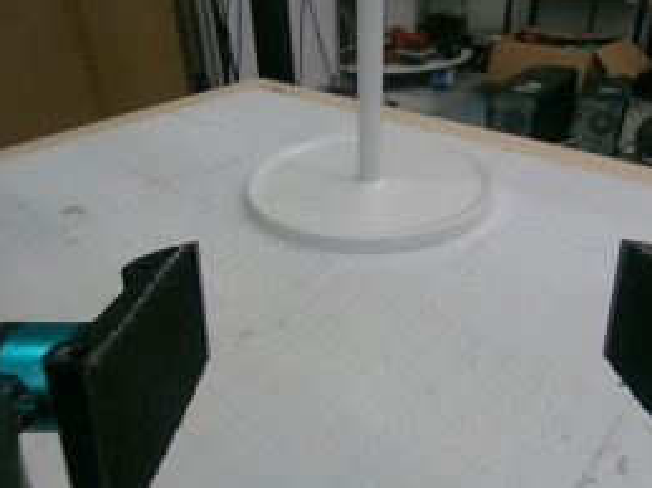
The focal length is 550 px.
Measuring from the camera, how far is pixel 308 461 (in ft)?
0.783

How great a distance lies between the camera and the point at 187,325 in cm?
9.1

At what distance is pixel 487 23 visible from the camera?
3.411 meters

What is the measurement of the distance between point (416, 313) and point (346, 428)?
9.4 centimetres

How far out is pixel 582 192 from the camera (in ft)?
1.460

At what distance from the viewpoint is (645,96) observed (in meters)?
2.734

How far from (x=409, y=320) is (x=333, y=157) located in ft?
0.770

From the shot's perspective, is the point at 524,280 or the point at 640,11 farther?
the point at 640,11

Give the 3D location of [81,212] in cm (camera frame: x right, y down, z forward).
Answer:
(-20.3, -2.6, 46.5)

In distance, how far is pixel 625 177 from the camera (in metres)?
0.466

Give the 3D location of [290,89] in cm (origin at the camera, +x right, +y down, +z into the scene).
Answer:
(-4.8, -21.6, 77.0)

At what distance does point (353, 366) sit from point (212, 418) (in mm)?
76

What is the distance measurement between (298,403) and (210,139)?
1.309ft

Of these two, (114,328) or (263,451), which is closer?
(114,328)

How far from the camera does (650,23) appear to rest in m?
2.711

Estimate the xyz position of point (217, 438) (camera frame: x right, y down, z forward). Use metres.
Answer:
(-0.050, 0.090, 0.253)

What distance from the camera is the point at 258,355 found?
300 mm

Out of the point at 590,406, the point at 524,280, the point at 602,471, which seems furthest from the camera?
the point at 524,280

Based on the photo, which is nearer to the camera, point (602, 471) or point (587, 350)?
point (602, 471)

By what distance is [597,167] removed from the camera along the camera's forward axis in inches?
19.26

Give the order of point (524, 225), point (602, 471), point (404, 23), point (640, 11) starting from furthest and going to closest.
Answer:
point (404, 23) → point (640, 11) → point (524, 225) → point (602, 471)

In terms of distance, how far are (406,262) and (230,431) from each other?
16.8 cm

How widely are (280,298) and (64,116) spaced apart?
5.689 feet
